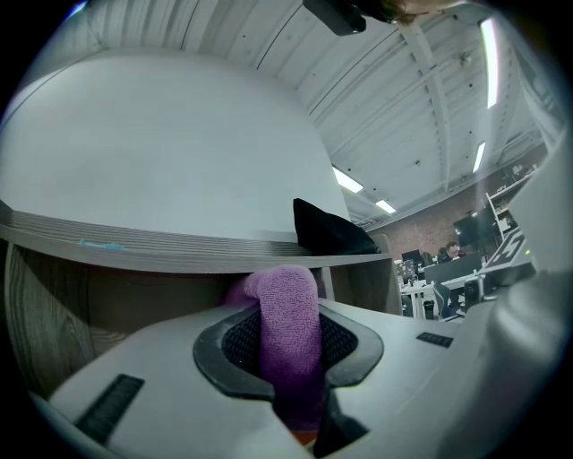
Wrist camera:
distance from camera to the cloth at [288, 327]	7.3 cm
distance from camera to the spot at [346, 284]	35.1 cm
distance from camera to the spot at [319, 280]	13.2 cm
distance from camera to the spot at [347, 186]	197.8 cm
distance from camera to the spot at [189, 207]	20.5 cm
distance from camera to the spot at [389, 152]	182.4 cm
